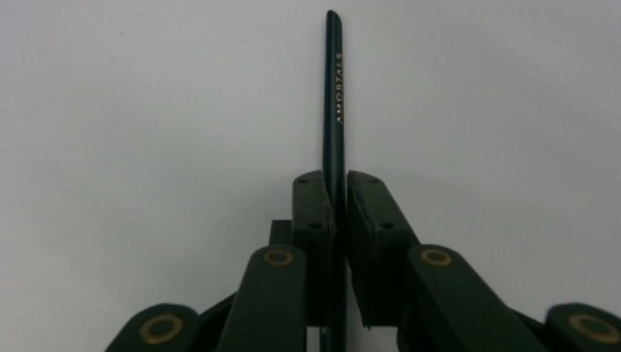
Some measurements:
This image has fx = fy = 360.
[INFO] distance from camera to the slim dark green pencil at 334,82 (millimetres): 113
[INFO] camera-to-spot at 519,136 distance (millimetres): 113
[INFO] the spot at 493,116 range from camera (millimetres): 114
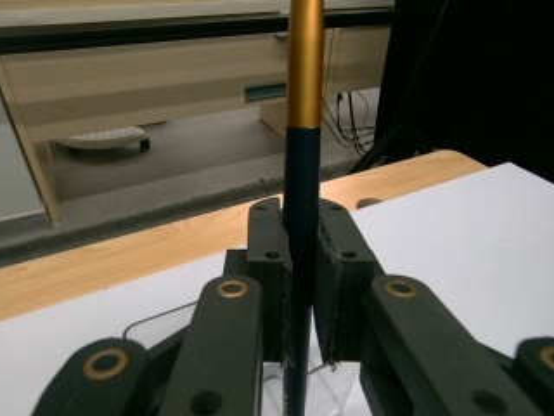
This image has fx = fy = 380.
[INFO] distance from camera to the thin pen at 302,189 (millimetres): 89
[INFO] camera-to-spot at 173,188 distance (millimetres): 1559
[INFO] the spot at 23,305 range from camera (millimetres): 347
